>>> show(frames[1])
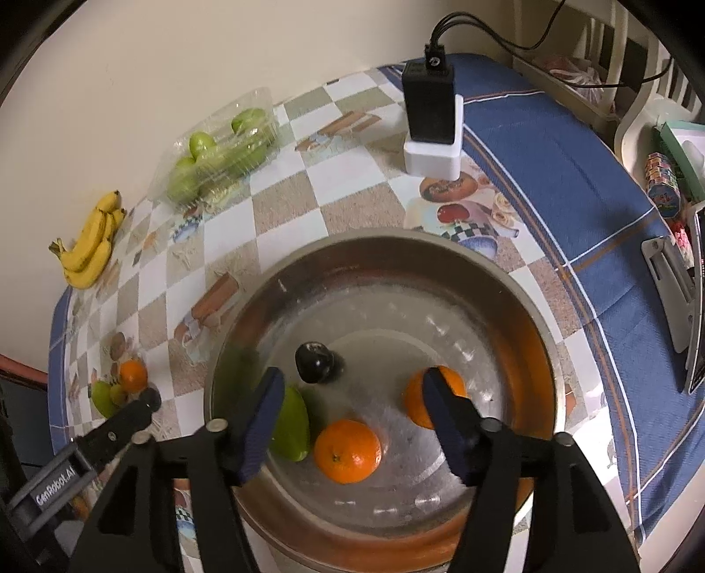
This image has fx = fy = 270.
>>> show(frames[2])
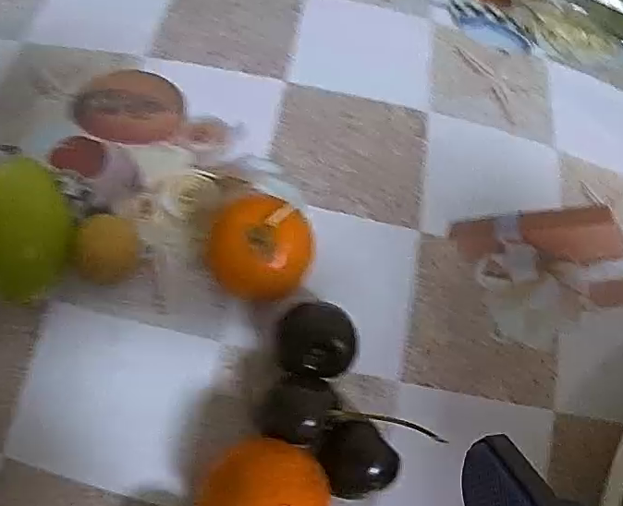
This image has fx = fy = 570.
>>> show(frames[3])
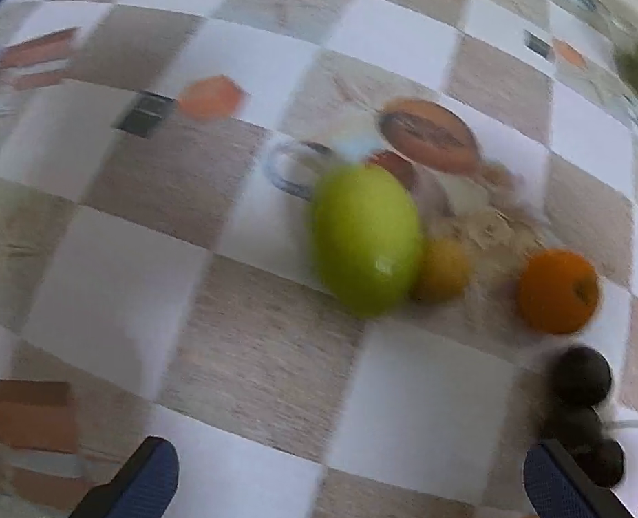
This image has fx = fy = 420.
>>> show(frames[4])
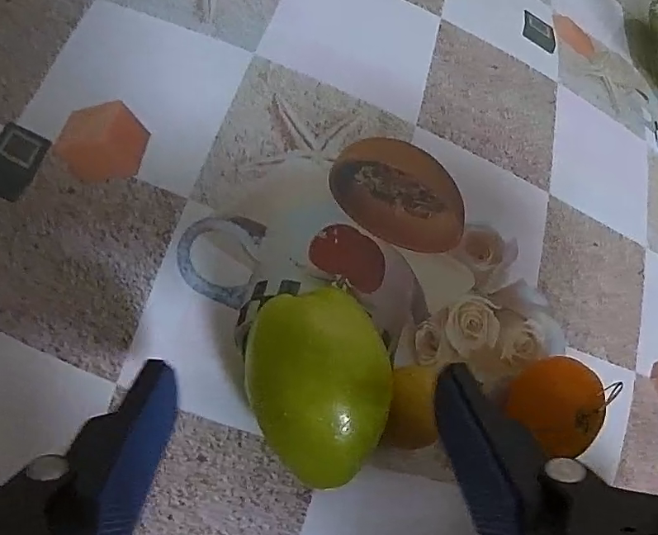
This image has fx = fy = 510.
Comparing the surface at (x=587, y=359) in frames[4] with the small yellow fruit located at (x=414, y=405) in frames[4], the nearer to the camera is the small yellow fruit located at (x=414, y=405) in frames[4].
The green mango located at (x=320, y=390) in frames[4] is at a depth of 119 mm.
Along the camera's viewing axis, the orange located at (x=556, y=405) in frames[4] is 146 mm out.
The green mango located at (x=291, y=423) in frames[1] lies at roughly 152 mm from the camera.
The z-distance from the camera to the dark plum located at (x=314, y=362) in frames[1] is 168 mm.
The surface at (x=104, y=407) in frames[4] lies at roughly 133 mm from the camera.
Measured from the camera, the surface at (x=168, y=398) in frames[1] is 216 mm away.
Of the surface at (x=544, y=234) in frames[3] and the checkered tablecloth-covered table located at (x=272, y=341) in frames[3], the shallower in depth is the checkered tablecloth-covered table located at (x=272, y=341) in frames[3].
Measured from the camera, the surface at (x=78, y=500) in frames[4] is 67 mm away.
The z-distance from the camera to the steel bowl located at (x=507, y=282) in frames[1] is 139 mm.
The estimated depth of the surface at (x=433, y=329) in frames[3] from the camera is 161 mm.
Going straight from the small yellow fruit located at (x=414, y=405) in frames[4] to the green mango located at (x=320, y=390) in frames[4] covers 35 mm.
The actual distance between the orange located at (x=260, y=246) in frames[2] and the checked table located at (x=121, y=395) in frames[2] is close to 71 mm.
